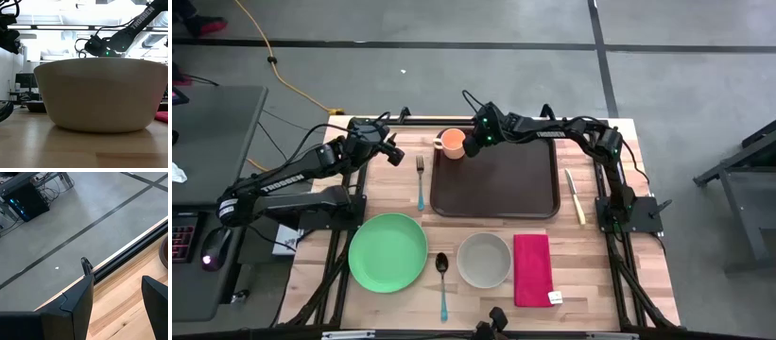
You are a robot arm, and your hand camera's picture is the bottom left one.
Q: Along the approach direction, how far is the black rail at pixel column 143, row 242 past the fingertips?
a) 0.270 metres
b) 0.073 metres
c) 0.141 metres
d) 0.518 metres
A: a
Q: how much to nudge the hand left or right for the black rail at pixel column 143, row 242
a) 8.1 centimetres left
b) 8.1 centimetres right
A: b
